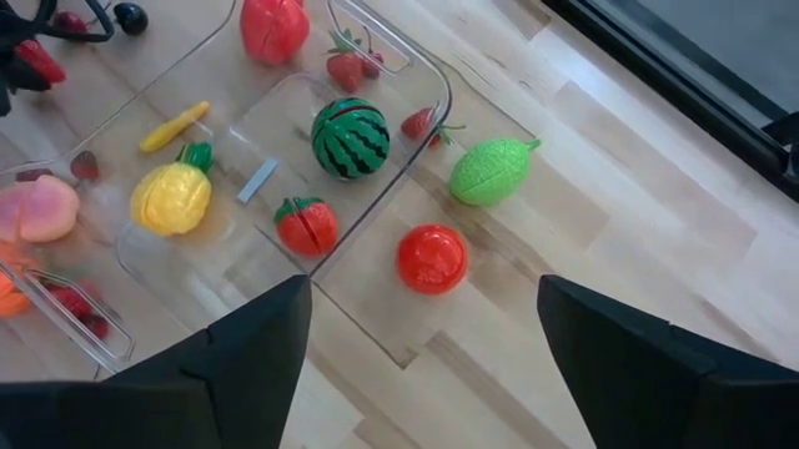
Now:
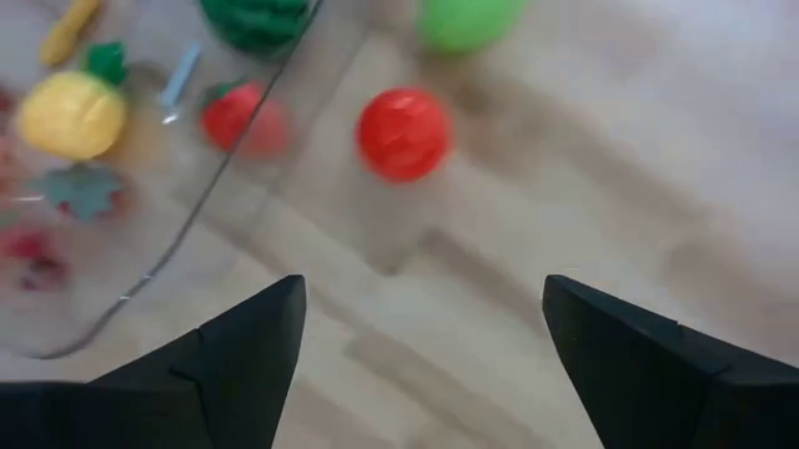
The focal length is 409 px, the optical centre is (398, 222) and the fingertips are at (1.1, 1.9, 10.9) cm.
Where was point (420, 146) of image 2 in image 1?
[444, 270]
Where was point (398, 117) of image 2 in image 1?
[432, 246]
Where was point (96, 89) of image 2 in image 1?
[198, 178]
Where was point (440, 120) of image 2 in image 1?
[460, 254]
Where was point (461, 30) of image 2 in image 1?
[482, 192]
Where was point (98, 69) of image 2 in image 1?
[195, 163]
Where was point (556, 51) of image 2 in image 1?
[539, 217]
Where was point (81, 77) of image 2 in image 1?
[187, 168]
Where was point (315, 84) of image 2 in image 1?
[364, 208]
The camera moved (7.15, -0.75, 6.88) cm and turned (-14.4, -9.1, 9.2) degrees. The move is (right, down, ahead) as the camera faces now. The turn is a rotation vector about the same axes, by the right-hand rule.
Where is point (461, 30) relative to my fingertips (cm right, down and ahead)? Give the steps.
Match in image 1: (482, 192)
Lens distortion: small
Corrected for the turn = (482, 192) rotated by (14.4, 9.1, -9.2) degrees = (544, 60)
Disparity in x = 544 - 461 = 83 px
Pixels from centre = 544 - 398 = 146 px
Depth = (focal length * move right - pixels from centre * move ahead) / disparity = (409 * 7.15 - 146 * 6.88) / 83 = (2924.35 - 1004.48) / 83 = 1919.87 / 83 = 23.1 cm
Right of the camera = (x - centre x) * depth / focal length = (461 - 398) * 23.1 / 409 = 3.6 cm
Down from the camera = (y - centre y) * depth / focal length = (30 - 222) * 23.1 / 409 = -10.8 cm
From the fingertips = (right, down, depth) - fingertips = (3.6, -10.8, 23.1) - (1.1, 1.9, 10.9) = (2.5, -12.7, 12.2) cm
Between the fingers? no
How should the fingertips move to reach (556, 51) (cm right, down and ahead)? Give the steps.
Match in image 1: (539, 217)
Lens distortion: small
Corrected for the turn = (539, 217) rotated by (14.4, 9.1, -9.2) degrees = (613, 76)
Disparity in x = 613 - 556 = 57 px
Pixels from centre = 613 - 398 = 215 px
Depth = (focal length * move right - pixels from centre * move ahead) / disparity = (409 * 7.15 - 215 * 6.88) / 57 = (2924.35 - 1479.2) / 57 = 1445.15 / 57 = 25.4 cm
Right of the camera: about 9.9 cm
Down from the camera: about -10.7 cm
From the fingertips = (right, down, depth) - fingertips = (9.9, -10.7, 25.4) - (1.1, 1.9, 10.9) = (8.8, -12.6, 14.5) cm
Between the fingers? no
